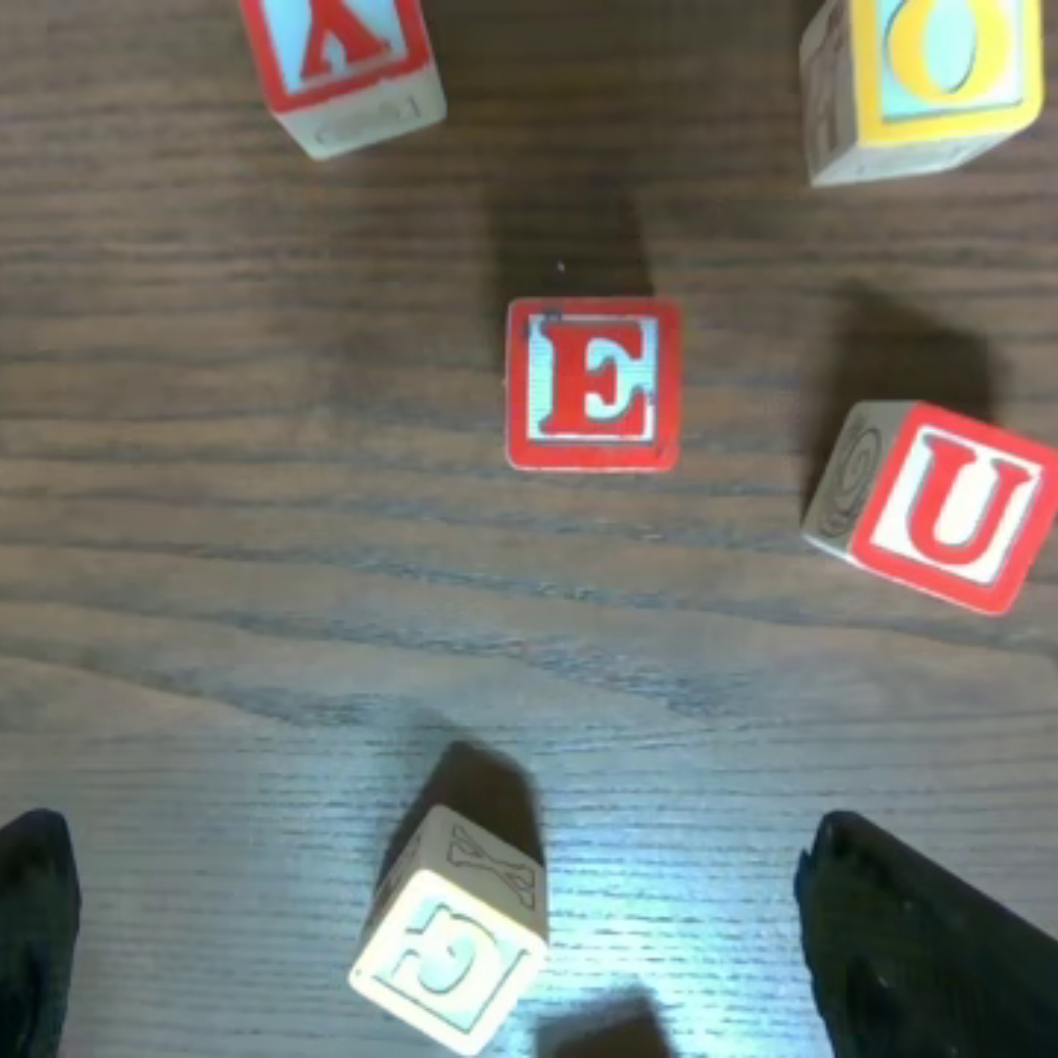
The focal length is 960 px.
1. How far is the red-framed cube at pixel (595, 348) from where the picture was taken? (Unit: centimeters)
17 cm.
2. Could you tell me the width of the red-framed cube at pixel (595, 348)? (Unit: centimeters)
3 cm.
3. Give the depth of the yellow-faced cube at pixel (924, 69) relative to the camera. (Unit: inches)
6 in.
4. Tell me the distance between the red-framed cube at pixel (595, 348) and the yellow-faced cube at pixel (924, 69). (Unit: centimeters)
7 cm.
